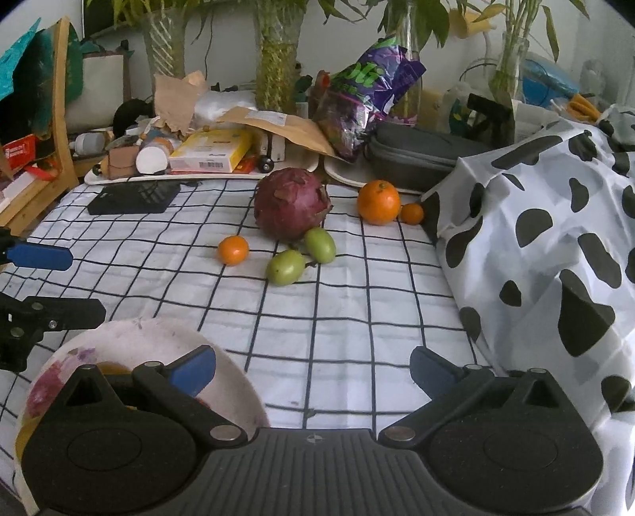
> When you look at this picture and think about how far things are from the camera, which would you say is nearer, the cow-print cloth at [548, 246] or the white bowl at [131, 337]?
Going with the white bowl.
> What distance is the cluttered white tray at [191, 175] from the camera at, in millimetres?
That's 387 millimetres.
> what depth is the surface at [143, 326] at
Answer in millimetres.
That's 195 millimetres.
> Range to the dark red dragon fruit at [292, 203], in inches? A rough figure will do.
The camera is 11 inches from the dark red dragon fruit at [292, 203].
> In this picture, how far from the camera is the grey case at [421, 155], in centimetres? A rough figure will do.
I'd say 34 centimetres.
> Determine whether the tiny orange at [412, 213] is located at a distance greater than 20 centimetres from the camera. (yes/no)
yes
